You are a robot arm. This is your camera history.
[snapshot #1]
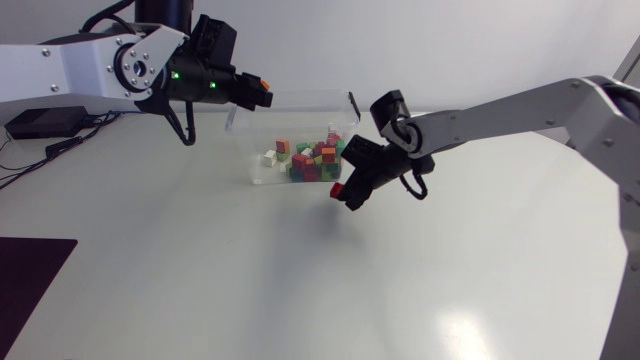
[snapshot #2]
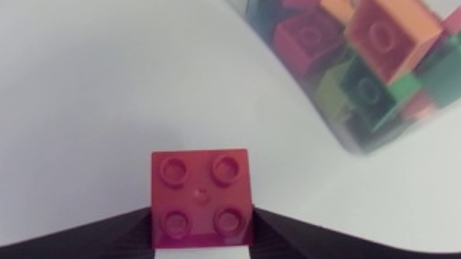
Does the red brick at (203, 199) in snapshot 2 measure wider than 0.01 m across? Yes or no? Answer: yes
